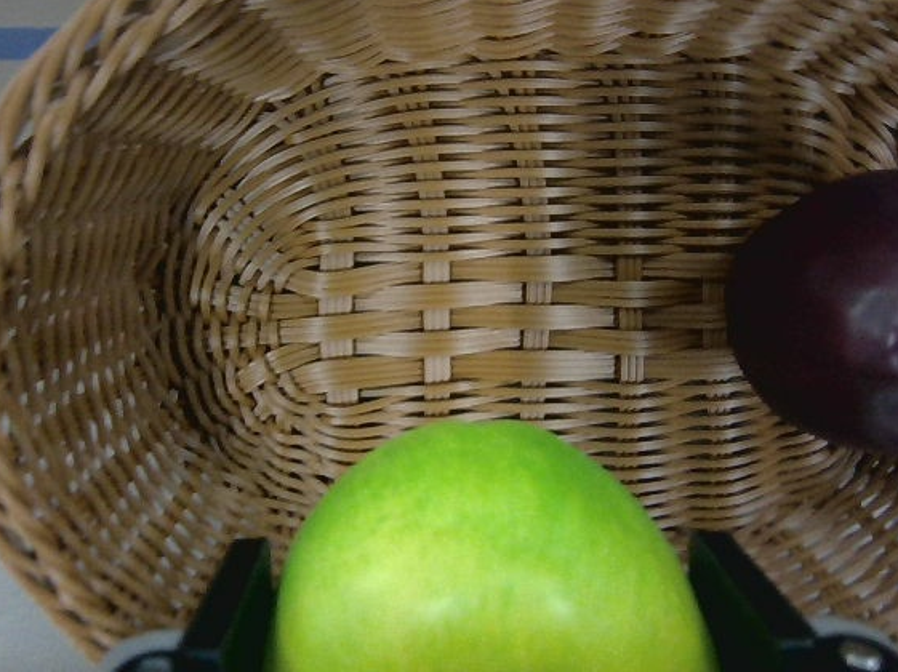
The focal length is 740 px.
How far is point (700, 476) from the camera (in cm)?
27.4
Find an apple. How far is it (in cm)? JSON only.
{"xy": [476, 548], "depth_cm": 11.8}
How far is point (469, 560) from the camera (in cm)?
11.7
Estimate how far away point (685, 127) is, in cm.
25.0
